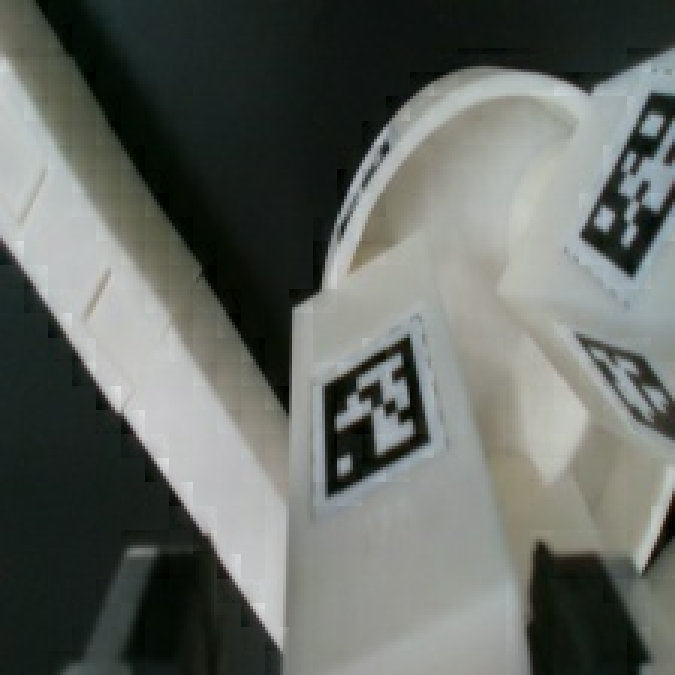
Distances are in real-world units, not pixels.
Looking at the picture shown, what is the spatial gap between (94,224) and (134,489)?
6.5 cm

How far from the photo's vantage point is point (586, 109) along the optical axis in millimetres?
110

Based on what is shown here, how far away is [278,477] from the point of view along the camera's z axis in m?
0.136

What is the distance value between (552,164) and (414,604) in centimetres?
8.8

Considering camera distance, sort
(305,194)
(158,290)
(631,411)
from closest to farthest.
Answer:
(631,411) → (158,290) → (305,194)

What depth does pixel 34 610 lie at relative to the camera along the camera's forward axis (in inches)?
6.77

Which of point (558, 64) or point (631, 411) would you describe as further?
point (558, 64)

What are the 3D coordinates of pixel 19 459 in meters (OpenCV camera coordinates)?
(-0.109, 0.024, 0.162)

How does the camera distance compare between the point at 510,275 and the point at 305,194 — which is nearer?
the point at 510,275

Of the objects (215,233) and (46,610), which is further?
(46,610)

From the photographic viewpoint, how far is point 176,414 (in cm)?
12.7

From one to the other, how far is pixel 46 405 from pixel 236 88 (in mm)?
87

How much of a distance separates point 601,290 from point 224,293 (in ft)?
0.353

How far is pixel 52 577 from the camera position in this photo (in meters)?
0.170

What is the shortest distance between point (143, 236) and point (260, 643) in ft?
0.309

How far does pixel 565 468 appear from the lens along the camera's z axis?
152mm

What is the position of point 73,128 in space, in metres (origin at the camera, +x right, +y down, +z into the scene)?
(-0.070, -0.030, 0.125)

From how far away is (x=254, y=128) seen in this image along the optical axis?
0.144 meters

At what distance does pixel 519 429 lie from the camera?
0.495 ft

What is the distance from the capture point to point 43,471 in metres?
0.163

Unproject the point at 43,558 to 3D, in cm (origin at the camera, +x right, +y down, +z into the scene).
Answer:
(-10.5, 4.5, 16.8)

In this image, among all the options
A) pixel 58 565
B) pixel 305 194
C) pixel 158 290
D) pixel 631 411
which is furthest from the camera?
pixel 58 565

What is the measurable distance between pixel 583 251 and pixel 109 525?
155 mm
